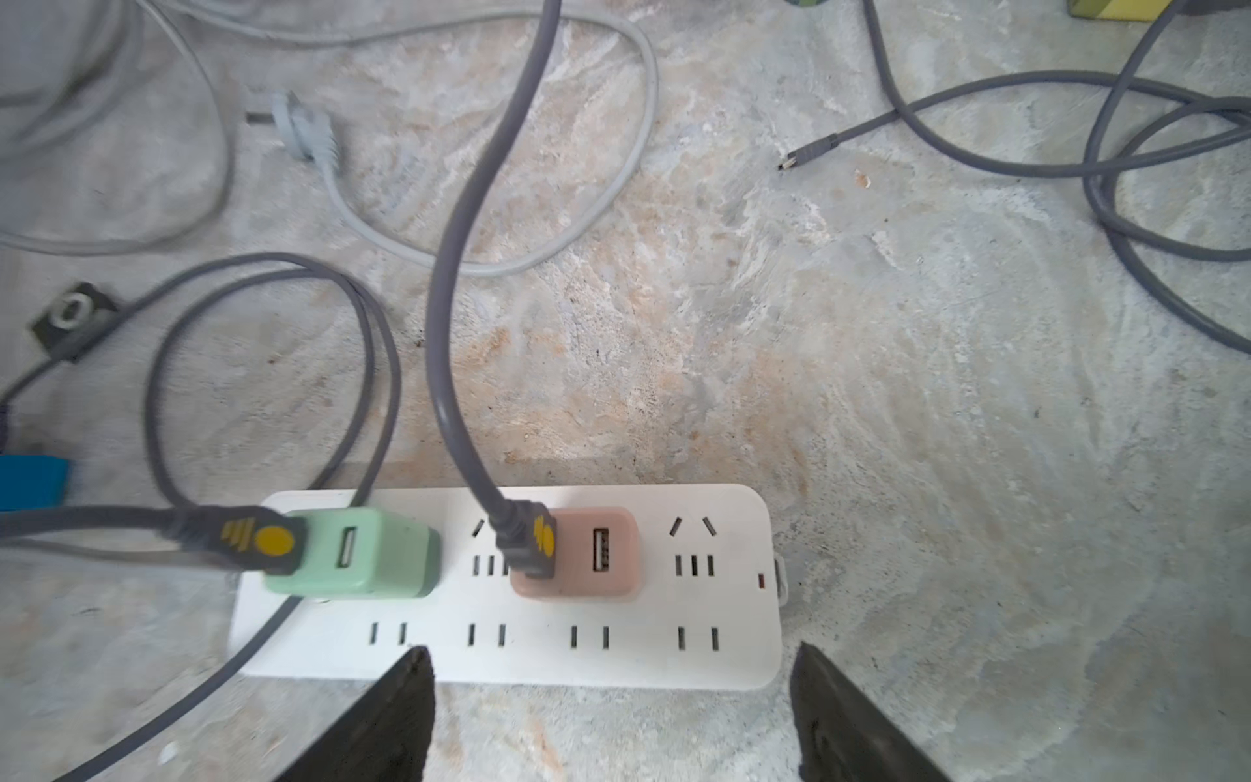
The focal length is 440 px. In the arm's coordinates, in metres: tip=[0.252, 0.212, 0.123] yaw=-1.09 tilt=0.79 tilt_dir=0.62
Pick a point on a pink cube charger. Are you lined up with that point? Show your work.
Pink cube charger: at (596, 550)
Where the gripper would land, going straight down: (637, 619)
Offset right in the image: about -0.009 m
Offset up in the image: about 0.024 m
Image right, in the arm's axes = (cos(yaw), sin(yaw)) = (cos(-1.09), sin(-1.09)) = (0.462, -0.887)
Image up, in the arm's axes = (-sin(yaw), cos(yaw)) = (0.887, 0.462)
Move = offset right * image right + offset up * image up = -0.009 * (0.462, -0.887) + 0.024 * (0.887, 0.462) = (0.017, 0.019) m
Goal = tip + move = (0.252, 0.212) + (0.017, 0.019) = (0.269, 0.231) m
Length of the move = sqrt(0.017^2 + 0.019^2) = 0.025 m
Lined up (within 0.02 m)? 0.025 >= 0.02, so no
